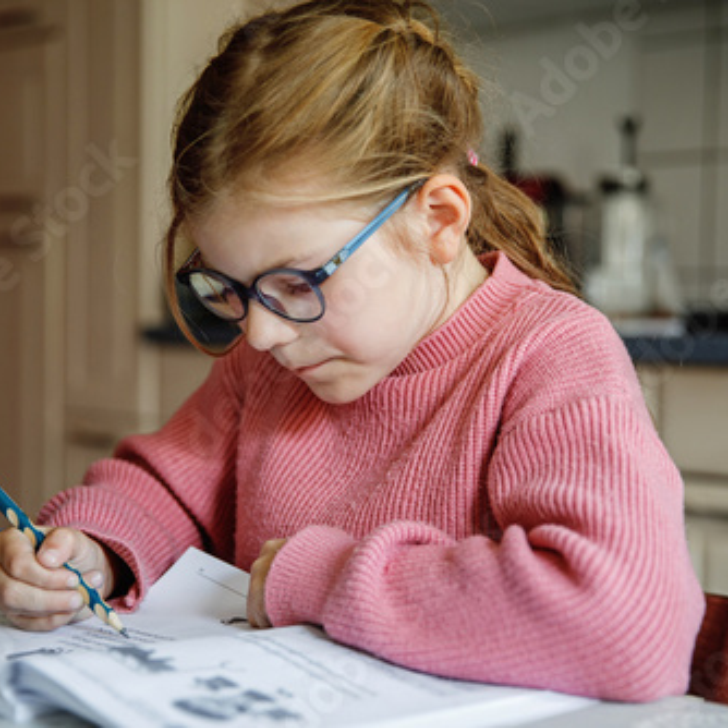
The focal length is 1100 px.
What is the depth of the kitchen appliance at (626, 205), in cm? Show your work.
Edge pixels: (623, 115), (671, 316)
Actual size ~ 40.3 cm
Apparent size = sqrt((671 - 623)**2 + (316 - 115)**2) = 207 px
Depth = focal length * actual size / apparent size = 1100 * 40.3 / 207 = 214.2 cm
